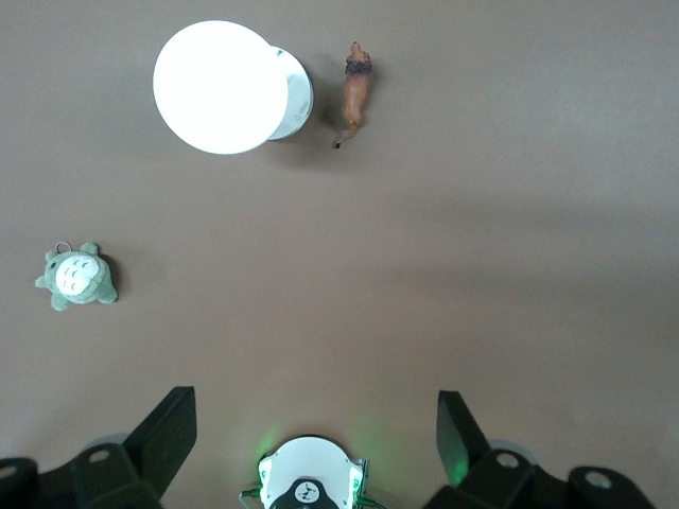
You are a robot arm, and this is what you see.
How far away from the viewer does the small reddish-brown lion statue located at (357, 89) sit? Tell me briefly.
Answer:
Roughly 0.515 m.
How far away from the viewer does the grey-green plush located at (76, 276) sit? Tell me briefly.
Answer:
Roughly 0.588 m.
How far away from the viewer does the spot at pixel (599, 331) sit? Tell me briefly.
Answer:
Roughly 0.664 m.
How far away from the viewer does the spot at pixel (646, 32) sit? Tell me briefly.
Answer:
Roughly 0.541 m.
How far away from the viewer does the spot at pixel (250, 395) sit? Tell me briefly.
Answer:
Roughly 0.710 m.
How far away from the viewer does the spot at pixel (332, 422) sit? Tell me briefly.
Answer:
Roughly 0.722 m.
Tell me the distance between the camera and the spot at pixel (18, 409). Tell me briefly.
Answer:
Estimated at 0.728 m.
